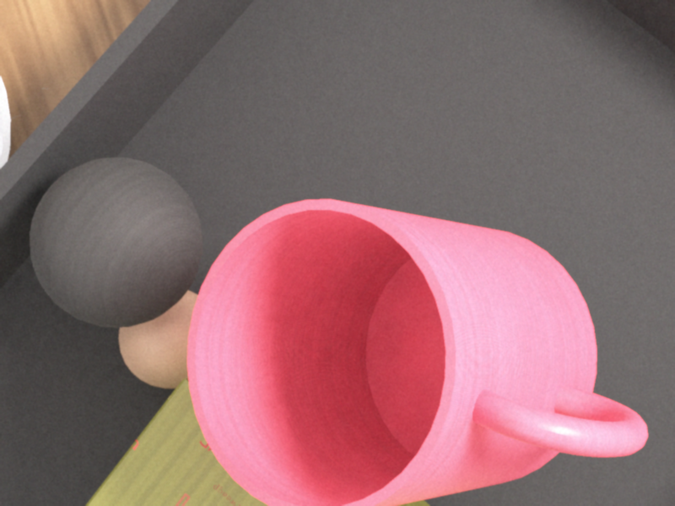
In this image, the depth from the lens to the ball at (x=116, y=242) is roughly 44.7 cm.
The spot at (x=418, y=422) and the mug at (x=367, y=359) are 3.1 cm apart.
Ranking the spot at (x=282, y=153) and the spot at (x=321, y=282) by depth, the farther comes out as the spot at (x=282, y=153).
